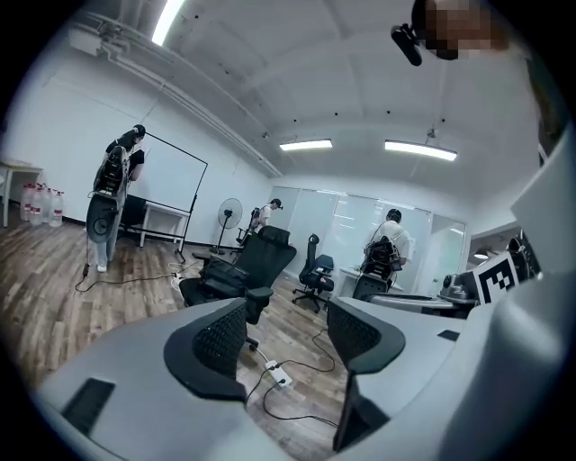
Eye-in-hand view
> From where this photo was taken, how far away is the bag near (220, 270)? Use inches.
35.8 inches
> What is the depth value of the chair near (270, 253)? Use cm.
128.9 centimeters
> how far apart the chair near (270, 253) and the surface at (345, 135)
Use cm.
338.7 centimeters
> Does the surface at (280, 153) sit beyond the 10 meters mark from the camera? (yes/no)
no
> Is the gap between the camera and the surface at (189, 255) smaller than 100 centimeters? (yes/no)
no
